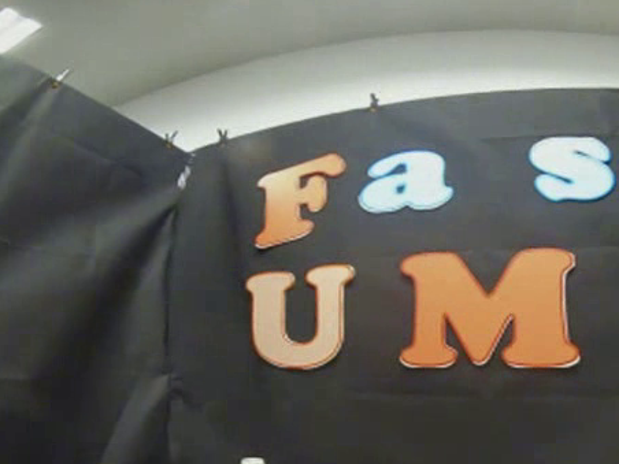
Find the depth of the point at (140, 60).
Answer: approximately 2.470 m
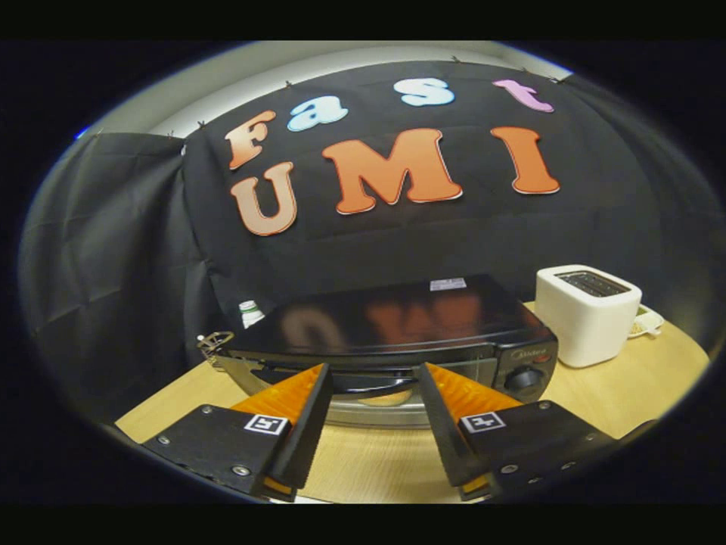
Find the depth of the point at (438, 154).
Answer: approximately 0.603 m
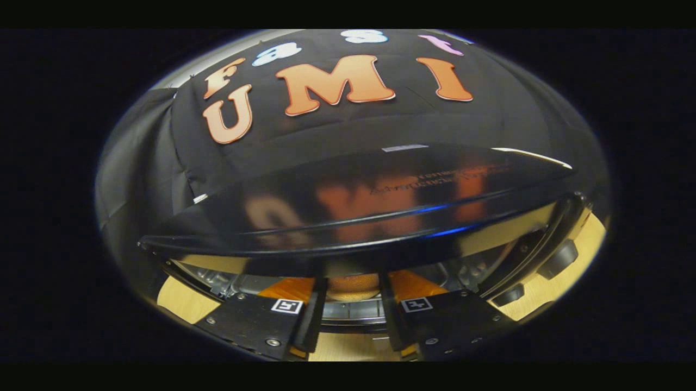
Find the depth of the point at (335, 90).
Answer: approximately 0.460 m
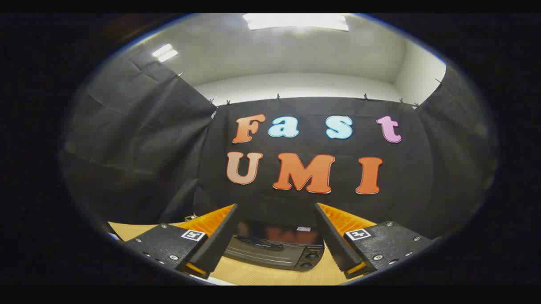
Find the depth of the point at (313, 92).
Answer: approximately 1.840 m
